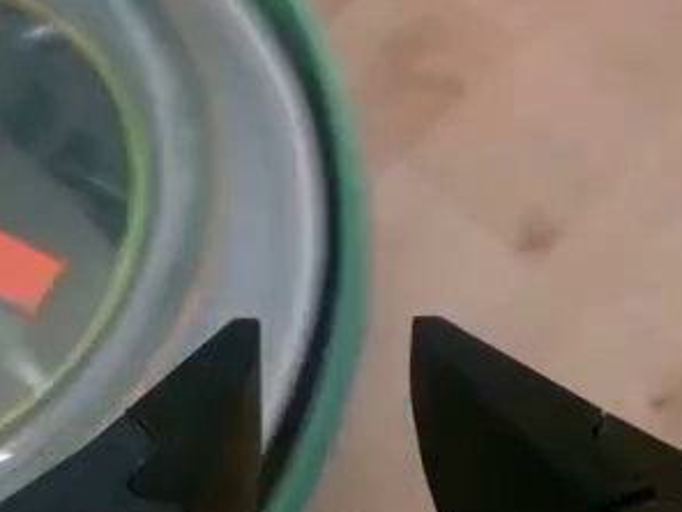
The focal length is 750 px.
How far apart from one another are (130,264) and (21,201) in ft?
0.102

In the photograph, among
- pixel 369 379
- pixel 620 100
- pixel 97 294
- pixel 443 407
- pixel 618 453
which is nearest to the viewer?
pixel 618 453

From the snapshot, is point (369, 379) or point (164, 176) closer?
point (164, 176)

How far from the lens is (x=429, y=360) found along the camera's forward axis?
0.318 feet

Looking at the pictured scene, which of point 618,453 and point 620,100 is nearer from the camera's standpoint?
point 618,453

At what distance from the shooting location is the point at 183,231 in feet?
0.530

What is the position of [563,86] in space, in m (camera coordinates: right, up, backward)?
(0.067, 0.052, -0.234)

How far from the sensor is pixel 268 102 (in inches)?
6.28

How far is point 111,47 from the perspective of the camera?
0.562 ft

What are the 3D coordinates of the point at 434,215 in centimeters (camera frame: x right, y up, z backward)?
(2.6, 1.2, -21.6)

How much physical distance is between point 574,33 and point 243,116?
0.129 meters

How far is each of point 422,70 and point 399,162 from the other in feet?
0.108

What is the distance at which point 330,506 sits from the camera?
0.614ft

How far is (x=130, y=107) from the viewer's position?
6.66 inches

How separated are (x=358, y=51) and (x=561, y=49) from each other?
0.207ft

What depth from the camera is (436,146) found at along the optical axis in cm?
22.3

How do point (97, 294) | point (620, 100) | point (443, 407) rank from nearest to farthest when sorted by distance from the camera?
1. point (443, 407)
2. point (97, 294)
3. point (620, 100)

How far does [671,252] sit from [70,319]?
16.3 centimetres

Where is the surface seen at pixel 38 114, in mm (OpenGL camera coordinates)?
(-72, 34, -170)

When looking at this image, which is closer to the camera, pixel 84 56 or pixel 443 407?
pixel 443 407

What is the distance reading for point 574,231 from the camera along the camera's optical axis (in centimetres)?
21.8

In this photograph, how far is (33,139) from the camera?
0.555 ft

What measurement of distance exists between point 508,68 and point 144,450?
0.197m
